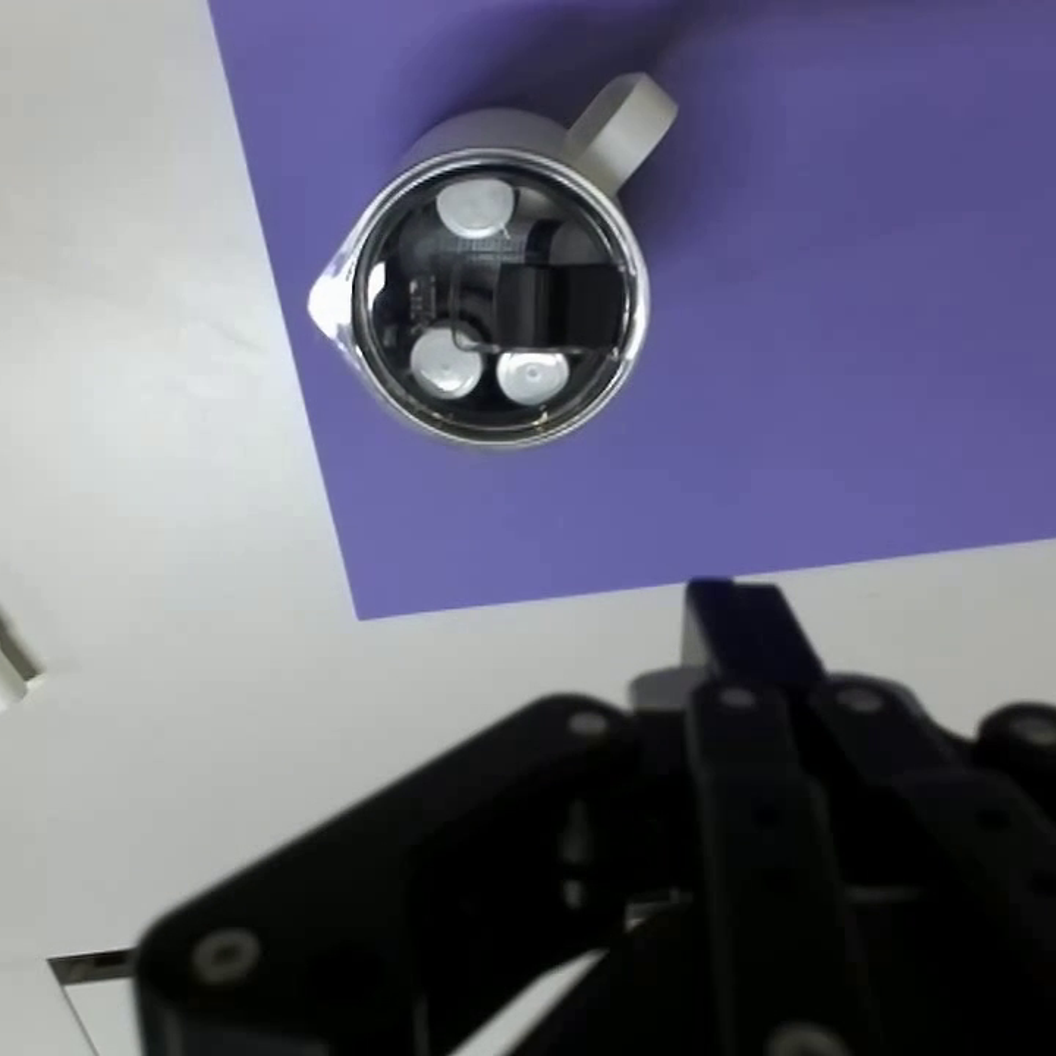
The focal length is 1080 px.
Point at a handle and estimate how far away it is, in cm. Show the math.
Pixel: (621, 126)
Endpoints: (583, 172), (656, 85)
Size in pixels = √((656 − 583)² + (172 − 85)²) = 114 px
Real size ≈ 3.1 cm
Depth = focal length × real size / size in pixels = 1080 × 3.1 / 114 = 29.4 cm
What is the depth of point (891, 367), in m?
0.41
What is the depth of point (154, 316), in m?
0.40
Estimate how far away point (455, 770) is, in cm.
11.1
